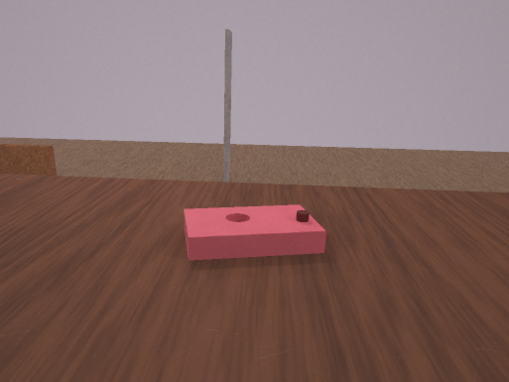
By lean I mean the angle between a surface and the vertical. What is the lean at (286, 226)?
90 degrees
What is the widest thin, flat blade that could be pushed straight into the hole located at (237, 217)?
0.025 meters
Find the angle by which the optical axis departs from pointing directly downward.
73 degrees
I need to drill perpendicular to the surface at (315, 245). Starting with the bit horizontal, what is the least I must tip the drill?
0 degrees
